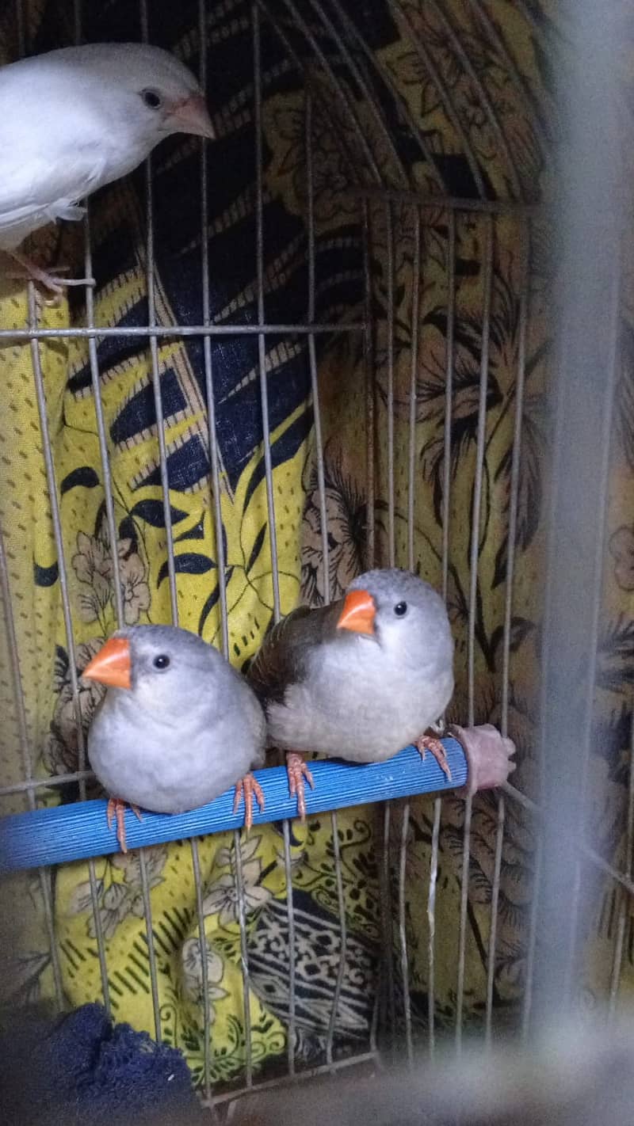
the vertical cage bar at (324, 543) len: 35.6cm.
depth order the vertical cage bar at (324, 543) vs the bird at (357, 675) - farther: The vertical cage bar.
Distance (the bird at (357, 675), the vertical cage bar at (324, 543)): 8.7cm.
